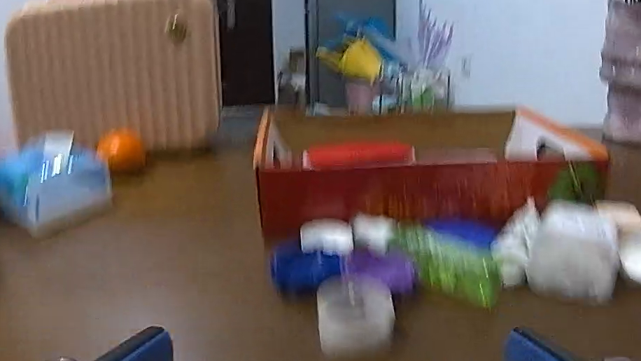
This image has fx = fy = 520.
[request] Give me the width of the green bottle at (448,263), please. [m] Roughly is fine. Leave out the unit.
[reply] 0.04
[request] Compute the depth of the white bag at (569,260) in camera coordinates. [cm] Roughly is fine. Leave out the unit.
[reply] 34
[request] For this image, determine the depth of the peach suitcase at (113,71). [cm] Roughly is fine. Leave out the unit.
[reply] 63
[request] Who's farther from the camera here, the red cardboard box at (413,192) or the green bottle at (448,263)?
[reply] red cardboard box
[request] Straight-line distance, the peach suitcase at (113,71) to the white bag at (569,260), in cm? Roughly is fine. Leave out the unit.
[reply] 58
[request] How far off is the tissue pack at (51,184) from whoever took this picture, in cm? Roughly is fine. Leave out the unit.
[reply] 46
